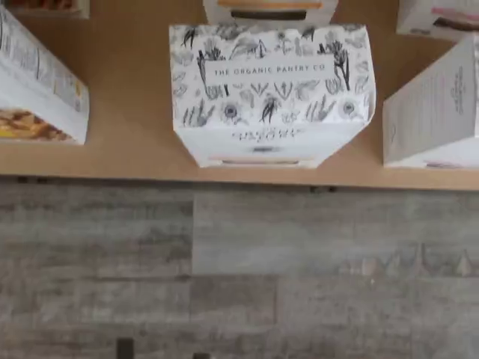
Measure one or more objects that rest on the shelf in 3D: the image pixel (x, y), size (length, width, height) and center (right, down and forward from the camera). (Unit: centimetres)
- white food box: [242, 96], [12.2, 6.8, 19.3], [1.9, -4.9, 36.1] cm

